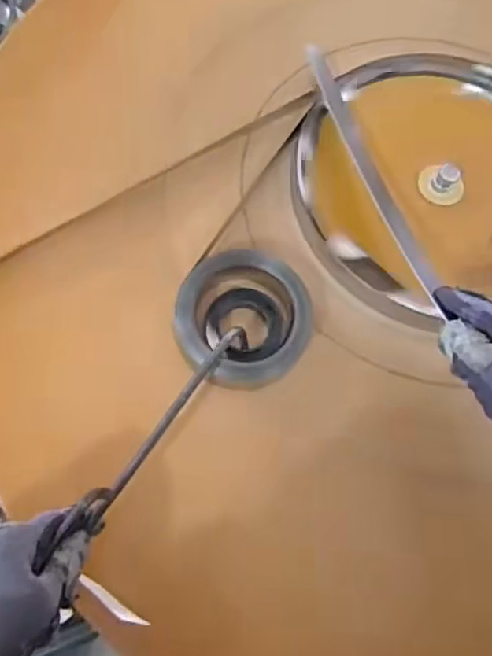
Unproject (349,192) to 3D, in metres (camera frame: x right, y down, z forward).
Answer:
(0.094, -0.125, 0.552)

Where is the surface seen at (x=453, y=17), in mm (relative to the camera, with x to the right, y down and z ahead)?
(284, -427, 803)

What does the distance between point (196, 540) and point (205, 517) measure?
1.8 cm

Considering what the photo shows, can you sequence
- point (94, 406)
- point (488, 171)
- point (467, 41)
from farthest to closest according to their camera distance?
point (467, 41)
point (488, 171)
point (94, 406)

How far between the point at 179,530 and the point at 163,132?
0.386 meters

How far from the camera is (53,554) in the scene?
40.6 centimetres

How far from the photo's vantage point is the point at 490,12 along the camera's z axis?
782 millimetres

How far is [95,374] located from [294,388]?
169 millimetres

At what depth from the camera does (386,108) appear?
0.606 m

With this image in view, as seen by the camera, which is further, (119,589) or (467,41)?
(467,41)

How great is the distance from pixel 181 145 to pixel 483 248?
31.5 centimetres

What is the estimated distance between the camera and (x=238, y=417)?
20.30 inches

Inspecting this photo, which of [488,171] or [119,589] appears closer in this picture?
[119,589]

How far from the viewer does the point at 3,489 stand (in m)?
0.479

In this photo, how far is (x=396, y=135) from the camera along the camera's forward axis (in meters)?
0.598

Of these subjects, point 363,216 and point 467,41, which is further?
point 467,41

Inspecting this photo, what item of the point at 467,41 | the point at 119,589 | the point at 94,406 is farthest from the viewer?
the point at 467,41

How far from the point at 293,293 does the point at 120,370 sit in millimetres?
161

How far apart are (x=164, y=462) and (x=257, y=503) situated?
80 mm

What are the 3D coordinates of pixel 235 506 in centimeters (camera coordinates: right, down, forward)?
(-0.9, 13.7, 49.9)

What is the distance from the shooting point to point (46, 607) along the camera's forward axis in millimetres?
379

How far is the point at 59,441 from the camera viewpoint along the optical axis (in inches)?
19.90

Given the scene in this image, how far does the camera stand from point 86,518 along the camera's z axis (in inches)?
16.81
